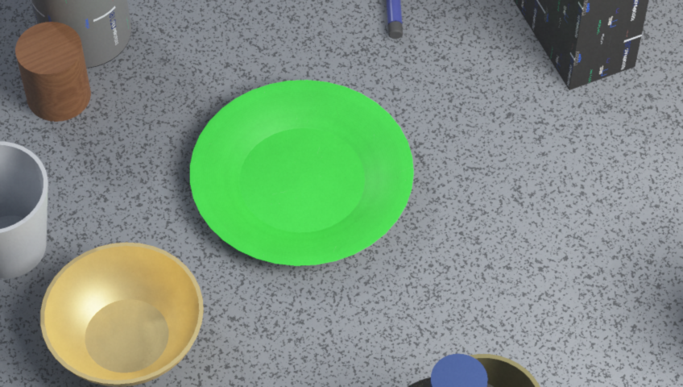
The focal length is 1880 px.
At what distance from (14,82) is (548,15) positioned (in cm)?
42.3

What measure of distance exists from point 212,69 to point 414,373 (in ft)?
1.03

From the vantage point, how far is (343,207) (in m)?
1.42

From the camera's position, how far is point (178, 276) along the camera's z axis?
1.36 metres

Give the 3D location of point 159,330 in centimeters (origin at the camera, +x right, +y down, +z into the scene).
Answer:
(-13.2, 9.9, 136.2)

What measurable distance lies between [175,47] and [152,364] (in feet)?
0.95

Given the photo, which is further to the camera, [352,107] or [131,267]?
[352,107]

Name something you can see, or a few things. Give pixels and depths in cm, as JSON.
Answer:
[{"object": "bowl", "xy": [122, 314], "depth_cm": 137.0}, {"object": "plate", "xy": [301, 172], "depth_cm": 143.7}]

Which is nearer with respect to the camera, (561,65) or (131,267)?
(131,267)

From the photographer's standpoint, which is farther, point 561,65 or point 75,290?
point 561,65

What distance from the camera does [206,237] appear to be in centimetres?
141.0

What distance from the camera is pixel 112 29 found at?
1.47 meters

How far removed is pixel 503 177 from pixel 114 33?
1.064 feet

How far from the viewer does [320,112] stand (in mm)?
1461

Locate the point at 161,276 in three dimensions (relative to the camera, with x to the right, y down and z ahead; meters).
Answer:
(-0.131, 0.060, 1.367)

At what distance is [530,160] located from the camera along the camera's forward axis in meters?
1.45

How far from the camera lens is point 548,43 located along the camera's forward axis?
1.49 m

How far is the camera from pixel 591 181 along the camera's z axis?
1.44 meters
